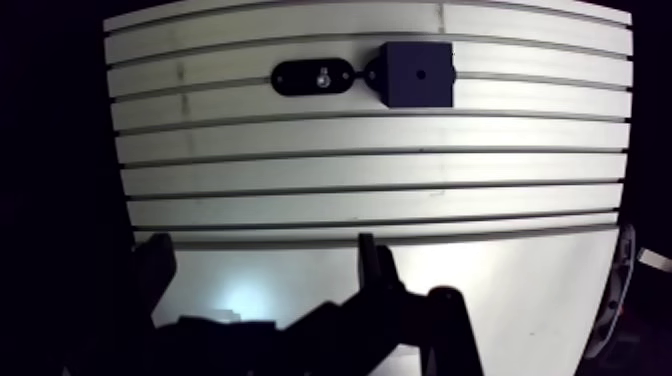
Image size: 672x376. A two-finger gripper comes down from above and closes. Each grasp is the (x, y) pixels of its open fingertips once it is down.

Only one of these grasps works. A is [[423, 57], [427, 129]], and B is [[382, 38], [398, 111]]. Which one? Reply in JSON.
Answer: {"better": "B", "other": "finger_hits_object"}

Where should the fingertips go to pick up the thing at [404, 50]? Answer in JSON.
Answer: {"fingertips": [[406, 36], [409, 112]]}

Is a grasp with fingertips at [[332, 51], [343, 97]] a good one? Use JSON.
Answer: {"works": true}

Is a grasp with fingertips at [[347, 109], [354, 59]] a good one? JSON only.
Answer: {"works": false, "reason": "off_balance"}

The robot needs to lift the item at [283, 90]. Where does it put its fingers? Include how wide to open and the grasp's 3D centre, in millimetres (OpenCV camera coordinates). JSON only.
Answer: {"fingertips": [[311, 50], [320, 102]], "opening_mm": 68, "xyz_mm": [-20, -153, 464]}

